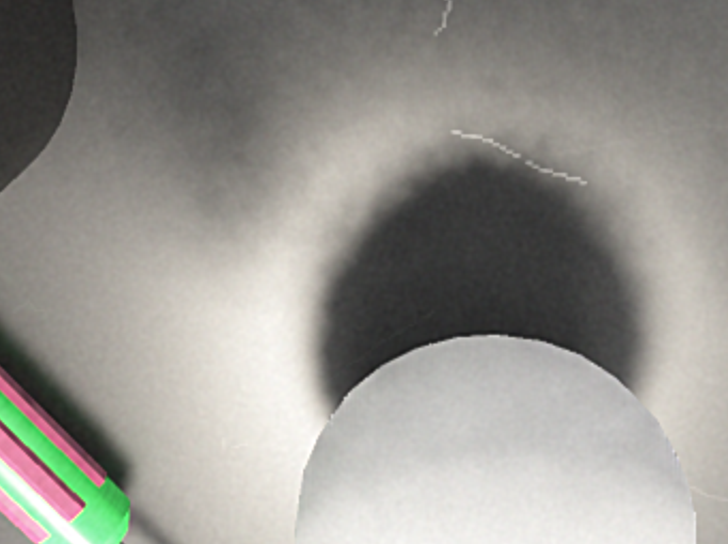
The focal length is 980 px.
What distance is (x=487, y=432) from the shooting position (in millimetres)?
121

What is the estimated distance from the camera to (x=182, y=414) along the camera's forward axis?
17.0 centimetres

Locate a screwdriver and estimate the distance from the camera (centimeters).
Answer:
(20, 457), 15.6 centimeters

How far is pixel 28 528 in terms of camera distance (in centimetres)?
16.0

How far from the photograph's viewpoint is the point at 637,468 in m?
0.123

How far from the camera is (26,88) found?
125 mm

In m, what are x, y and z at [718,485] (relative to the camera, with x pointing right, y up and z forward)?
(0.062, -0.037, 0.172)

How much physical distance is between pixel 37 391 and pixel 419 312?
0.068 meters

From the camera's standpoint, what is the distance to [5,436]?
6.10 inches

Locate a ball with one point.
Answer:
(496, 536)

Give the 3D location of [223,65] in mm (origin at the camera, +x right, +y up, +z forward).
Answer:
(-21, 30, 146)

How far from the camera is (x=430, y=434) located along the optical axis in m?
0.123

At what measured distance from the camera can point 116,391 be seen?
6.63 inches
